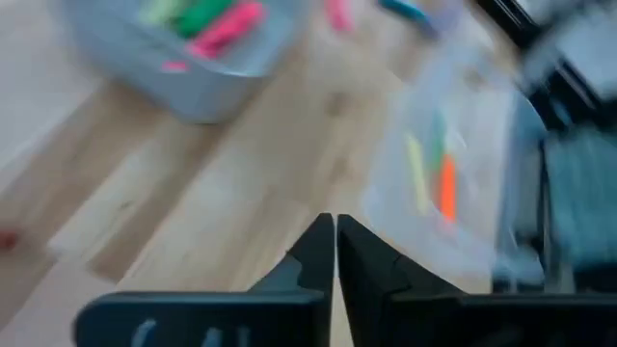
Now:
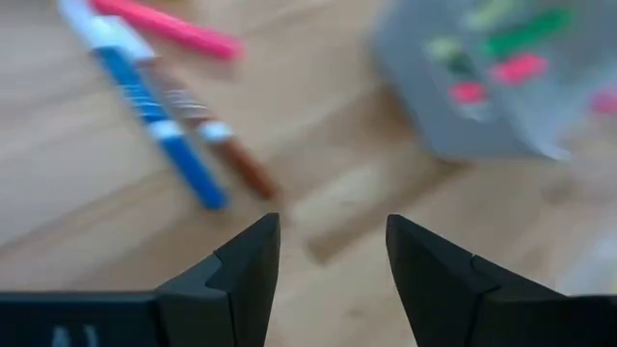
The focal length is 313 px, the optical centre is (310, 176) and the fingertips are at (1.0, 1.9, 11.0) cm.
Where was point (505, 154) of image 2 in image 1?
[220, 89]
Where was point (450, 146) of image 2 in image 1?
[195, 106]
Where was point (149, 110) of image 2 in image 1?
out of view
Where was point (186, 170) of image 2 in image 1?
out of view
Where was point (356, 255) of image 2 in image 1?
[157, 251]
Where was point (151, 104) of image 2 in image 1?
out of view
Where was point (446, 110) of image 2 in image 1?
[164, 77]
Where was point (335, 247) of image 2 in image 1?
[129, 257]
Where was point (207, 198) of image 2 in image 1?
out of view
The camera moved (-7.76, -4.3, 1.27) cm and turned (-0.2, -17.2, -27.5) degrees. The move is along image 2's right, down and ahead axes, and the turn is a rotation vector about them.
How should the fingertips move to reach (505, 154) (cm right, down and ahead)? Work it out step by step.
Same point in image 1: (220, 89)
Lens distortion: small
With the camera's turn undone = (220, 89) rotated by (0.2, 17.2, 27.5) degrees = (362, 80)
Shift in x = 362 − 505 = -143 px
Pixels from centre = 362 − 310 = 52 px
Depth = (focal length × move right − pixels from centre × move ahead) / shift = (313 × (-7.76) − 52 × 1.27) / (-143) = (-2428.88 − 66.04) / (-143) = -2494.92 / (-143) = 17.4 cm
Right of the camera = (x − centre x) × depth / focal length = (505 − 310) × 17.4 / 313 = 10.8 cm
Down from the camera = (y − centre y) × depth / focal length = (154 − 176) × 17.4 / 313 = -1.2 cm
Offset = (right, down, depth) − fingertips = (10.8, -1.2, 17.4) − (1.0, 1.9, 11.0) = (9.8, -3.1, 6.4) cm
Between the fingers? no
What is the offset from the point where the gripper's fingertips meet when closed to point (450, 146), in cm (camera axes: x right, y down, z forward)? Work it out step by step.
Same point in image 1: (195, 106)
Lens distortion: small
With the camera's turn undone = (195, 106) rotated by (0.2, 17.2, 27.5) degrees = (333, 86)
Shift in x = 333 − 450 = -117 px
Pixels from centre = 333 − 310 = 23 px
Depth = (focal length × move right − pixels from centre × move ahead) / shift = (313 × (-7.76) − 23 × 1.27) / (-117) = (-2428.88 − 29.21) / (-117) = -2458.09 / (-117) = 21.0 cm
Right of the camera = (x − centre x) × depth / focal length = (450 − 310) × 21.0 / 313 = 9.4 cm
Down from the camera = (y − centre y) × depth / focal length = (146 − 176) × 21.0 / 313 = -2.0 cm
Offset = (right, down, depth) − fingertips = (9.4, -2.0, 21.0) − (1.0, 1.9, 11.0) = (8.4, -3.9, 10.0) cm
Between the fingers? no
